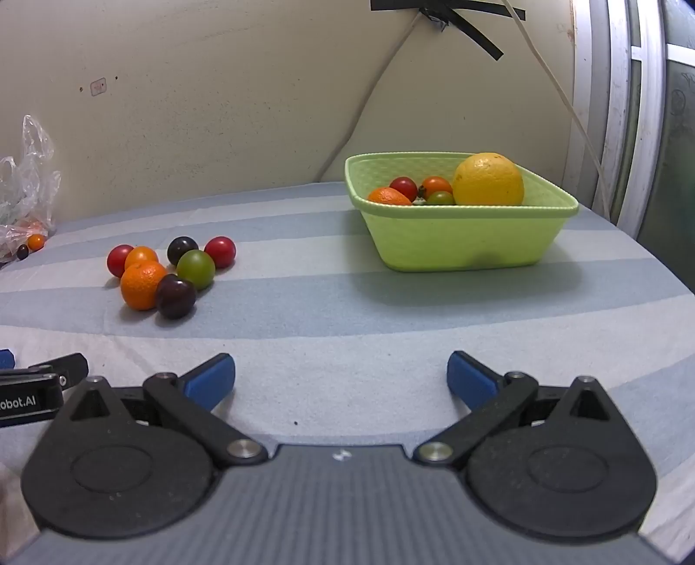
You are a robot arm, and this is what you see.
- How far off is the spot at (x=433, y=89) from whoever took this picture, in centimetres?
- 38.3 cm
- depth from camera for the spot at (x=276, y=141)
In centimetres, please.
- 42.0 cm
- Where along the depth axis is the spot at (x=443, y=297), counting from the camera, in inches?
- 7.6 in
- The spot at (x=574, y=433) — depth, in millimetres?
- 51 mm
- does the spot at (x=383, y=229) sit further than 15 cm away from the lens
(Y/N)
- Y
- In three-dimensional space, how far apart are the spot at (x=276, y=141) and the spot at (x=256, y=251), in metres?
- 0.232 m
